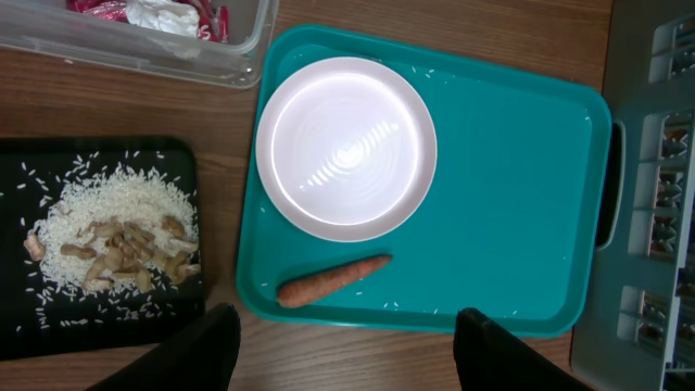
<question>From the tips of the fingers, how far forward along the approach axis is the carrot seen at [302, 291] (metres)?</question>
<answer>0.207m</answer>
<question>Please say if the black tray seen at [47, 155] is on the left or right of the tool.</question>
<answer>left</answer>
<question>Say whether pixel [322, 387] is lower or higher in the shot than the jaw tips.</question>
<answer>lower</answer>
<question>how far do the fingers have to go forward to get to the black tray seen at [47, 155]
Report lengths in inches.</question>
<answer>9.2in</answer>
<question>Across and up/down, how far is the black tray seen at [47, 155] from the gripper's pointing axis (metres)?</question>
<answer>0.278m left, 0.036m down</answer>
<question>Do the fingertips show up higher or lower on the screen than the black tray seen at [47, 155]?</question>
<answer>lower</answer>
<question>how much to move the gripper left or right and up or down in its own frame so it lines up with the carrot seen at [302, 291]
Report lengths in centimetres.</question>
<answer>4.6cm left, 17.1cm down</answer>
